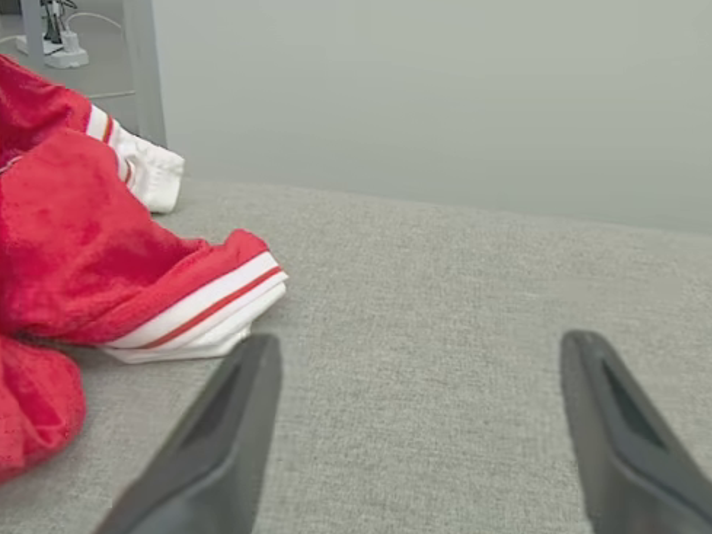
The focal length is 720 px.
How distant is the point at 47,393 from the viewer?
26.3 cm

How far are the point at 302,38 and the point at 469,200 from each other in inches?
8.82

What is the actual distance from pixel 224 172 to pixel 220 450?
2.323ft

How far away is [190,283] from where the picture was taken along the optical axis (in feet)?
1.00

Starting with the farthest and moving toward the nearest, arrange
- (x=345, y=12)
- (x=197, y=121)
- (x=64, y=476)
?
(x=197, y=121), (x=345, y=12), (x=64, y=476)

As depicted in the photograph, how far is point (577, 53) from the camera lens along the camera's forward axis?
631 mm

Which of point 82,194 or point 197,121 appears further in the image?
point 197,121

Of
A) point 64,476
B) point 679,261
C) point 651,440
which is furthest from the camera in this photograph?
point 679,261

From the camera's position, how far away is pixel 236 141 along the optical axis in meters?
0.75

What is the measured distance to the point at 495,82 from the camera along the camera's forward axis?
2.164 feet

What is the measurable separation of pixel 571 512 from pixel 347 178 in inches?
20.96

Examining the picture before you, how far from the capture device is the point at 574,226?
462 mm

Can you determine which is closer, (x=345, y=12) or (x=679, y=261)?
(x=679, y=261)

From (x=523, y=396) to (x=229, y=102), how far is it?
1.717ft

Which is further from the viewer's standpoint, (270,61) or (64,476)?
(270,61)

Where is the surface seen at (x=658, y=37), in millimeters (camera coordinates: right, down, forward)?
(262, -199, 611)

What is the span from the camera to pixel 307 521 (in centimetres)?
24.0

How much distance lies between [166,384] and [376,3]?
462 mm

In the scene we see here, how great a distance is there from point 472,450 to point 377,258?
0.15 meters

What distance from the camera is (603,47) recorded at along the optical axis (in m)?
0.62

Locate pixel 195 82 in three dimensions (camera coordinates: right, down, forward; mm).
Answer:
(-157, -184, 725)

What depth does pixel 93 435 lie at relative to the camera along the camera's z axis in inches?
10.74

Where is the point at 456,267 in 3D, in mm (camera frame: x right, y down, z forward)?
(56, 0, 389)
